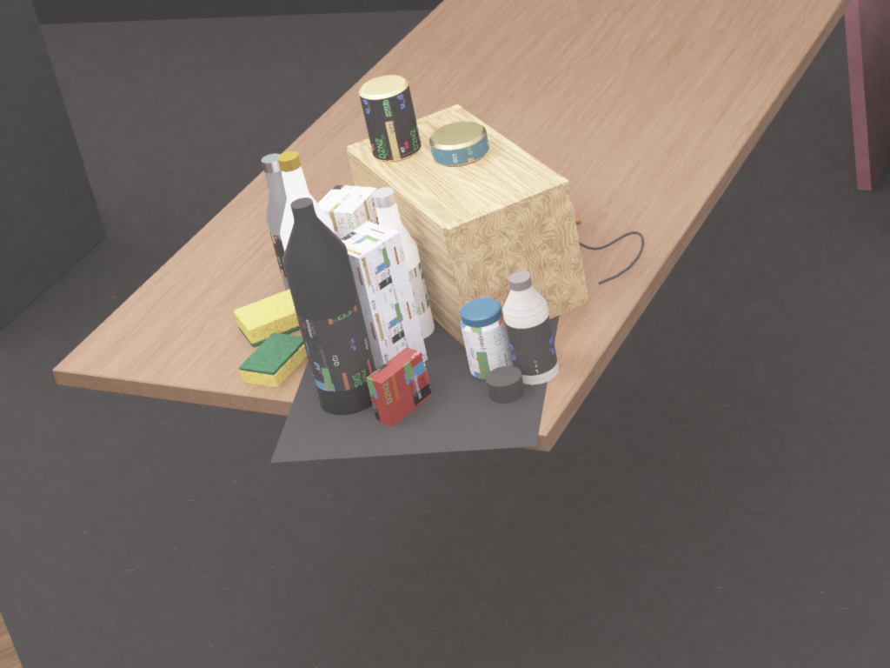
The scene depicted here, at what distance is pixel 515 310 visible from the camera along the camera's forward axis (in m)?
2.479

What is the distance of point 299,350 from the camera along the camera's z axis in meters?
2.683

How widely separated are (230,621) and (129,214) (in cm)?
187.8

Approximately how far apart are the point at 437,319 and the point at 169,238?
238.1 cm

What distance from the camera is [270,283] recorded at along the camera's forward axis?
291.3 cm

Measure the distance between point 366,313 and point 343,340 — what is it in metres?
0.067

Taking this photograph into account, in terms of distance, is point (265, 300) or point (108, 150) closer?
point (265, 300)

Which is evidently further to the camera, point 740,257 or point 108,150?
point 108,150

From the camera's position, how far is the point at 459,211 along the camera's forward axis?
2567 mm

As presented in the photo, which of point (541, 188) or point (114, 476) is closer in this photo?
point (541, 188)

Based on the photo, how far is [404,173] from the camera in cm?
269.8

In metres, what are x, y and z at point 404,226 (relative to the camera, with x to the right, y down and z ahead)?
(-0.059, -0.156, 2.687)

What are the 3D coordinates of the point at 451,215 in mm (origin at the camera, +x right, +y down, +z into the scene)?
(9, -164, 2562)

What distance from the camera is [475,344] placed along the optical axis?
2.527 meters

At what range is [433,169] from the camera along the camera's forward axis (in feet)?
8.836

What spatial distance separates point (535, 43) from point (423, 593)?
1066mm

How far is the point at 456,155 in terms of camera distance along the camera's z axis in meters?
2.670
